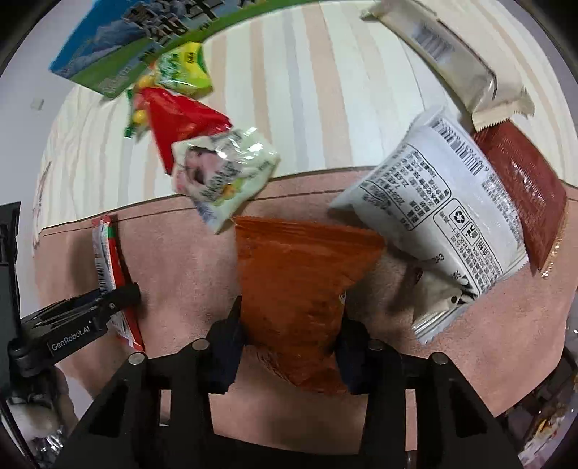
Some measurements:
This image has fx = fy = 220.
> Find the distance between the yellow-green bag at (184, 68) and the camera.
4.9 inches
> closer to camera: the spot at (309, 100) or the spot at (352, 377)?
the spot at (352, 377)
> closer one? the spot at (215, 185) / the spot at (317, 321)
the spot at (317, 321)
